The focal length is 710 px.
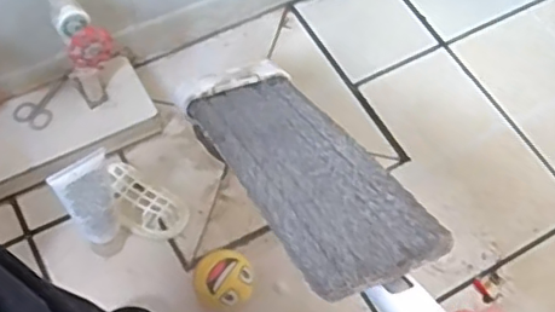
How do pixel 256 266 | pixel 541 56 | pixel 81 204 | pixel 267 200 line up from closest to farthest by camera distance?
pixel 267 200, pixel 81 204, pixel 256 266, pixel 541 56

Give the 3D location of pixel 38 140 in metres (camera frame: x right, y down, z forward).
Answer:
(-0.290, -0.018, 0.869)

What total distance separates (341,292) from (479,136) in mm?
495

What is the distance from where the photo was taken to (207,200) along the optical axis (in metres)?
0.86

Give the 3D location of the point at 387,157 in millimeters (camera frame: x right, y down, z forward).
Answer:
(140, 2, 895)

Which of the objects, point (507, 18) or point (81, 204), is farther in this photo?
point (507, 18)

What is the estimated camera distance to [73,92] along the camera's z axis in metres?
0.88

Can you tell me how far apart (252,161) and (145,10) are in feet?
1.13

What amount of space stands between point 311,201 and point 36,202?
1.373ft

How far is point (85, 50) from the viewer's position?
2.440 feet

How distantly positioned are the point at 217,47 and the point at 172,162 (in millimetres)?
195

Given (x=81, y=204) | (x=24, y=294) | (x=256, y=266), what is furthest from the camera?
(x=256, y=266)

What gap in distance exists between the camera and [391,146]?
2.968ft

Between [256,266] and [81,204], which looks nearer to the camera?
[81,204]

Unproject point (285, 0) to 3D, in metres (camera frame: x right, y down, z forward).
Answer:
(0.012, -0.223, 1.013)

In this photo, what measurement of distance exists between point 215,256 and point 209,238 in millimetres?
72

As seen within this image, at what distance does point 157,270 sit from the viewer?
81.8cm

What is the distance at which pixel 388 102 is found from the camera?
93.6 cm

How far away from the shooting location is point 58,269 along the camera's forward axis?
817 mm

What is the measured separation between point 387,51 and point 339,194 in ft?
1.50

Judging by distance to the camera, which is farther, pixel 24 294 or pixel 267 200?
pixel 267 200

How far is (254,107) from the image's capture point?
71.8 centimetres

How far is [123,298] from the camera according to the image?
0.80 meters
